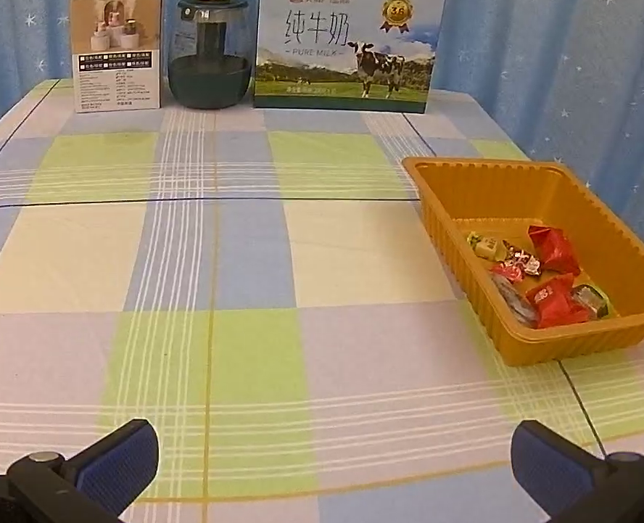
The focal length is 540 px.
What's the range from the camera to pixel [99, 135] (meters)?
0.685
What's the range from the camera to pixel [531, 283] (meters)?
0.516
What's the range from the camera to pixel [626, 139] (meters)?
1.021
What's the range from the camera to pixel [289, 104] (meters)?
0.800
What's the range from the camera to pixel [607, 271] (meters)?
0.512
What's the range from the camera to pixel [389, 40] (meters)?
0.765
